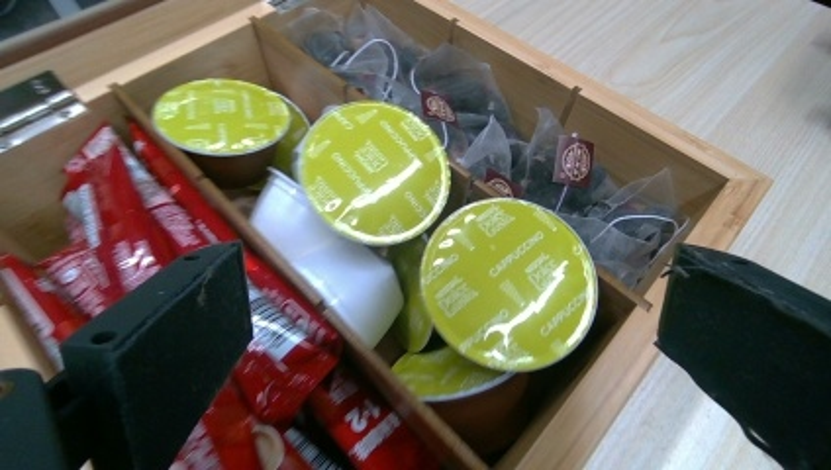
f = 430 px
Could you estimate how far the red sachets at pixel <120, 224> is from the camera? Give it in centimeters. 13.4
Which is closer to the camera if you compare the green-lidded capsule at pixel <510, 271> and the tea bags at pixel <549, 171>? green-lidded capsule
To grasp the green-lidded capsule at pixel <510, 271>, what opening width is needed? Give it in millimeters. 53
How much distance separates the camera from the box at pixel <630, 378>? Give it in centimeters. 11.7
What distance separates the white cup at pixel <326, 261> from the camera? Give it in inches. 6.3
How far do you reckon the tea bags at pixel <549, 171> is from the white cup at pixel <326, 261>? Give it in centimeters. 10.3
